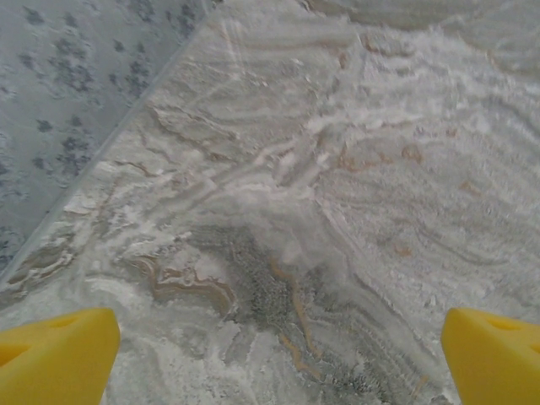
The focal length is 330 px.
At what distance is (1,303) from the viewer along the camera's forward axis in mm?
218

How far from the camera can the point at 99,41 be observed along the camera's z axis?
319 millimetres

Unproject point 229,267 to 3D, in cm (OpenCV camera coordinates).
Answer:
(-2.8, 4.0, 20.7)

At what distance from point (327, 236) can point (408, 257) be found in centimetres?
4.9

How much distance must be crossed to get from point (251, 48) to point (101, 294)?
25.2 cm

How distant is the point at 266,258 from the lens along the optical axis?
205mm

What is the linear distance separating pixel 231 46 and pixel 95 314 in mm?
304

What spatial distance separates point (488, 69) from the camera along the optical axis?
0.26 metres

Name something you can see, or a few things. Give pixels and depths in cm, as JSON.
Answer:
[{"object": "patterned wall", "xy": [67, 84], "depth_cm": 30.0}]

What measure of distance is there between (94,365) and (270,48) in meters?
0.30

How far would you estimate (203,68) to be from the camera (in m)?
0.32

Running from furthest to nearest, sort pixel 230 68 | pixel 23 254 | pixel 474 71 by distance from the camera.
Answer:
1. pixel 230 68
2. pixel 474 71
3. pixel 23 254

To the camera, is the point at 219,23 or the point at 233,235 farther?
the point at 219,23

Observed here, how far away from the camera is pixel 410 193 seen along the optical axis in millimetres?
213

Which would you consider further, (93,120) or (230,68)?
(93,120)

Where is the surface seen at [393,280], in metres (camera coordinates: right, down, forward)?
(0.068, 0.044, 0.187)

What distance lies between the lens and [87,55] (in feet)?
1.02

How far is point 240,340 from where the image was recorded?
183mm
